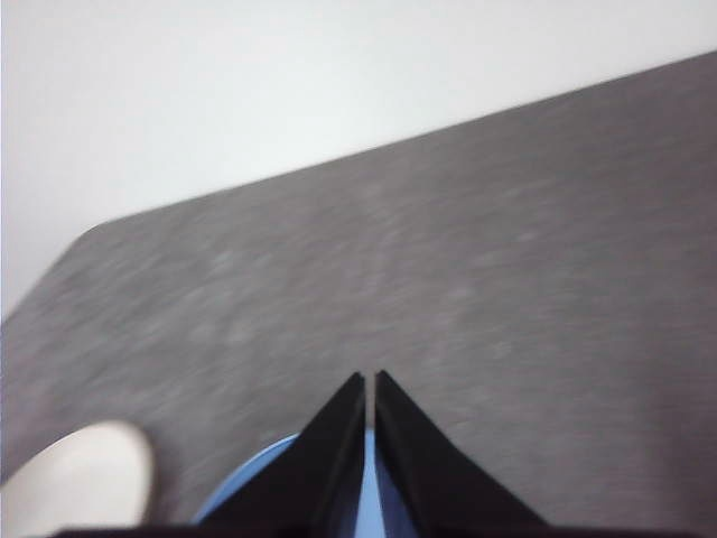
Distance of point (363, 435) from the lens? A rough figure will do. -> 0.11 m
Depth of point (338, 201) from the viewer? A rough figure will do. -> 0.68 m
I need to know: is point (350, 111) nearer the camera than point (19, 511) is? -> No
I want to know how far point (21, 148) is from the camera. A rough figure will do. -> 0.88 m
Estimate how far from the lens point (121, 55) is. A rough figure will do. -> 0.72 m
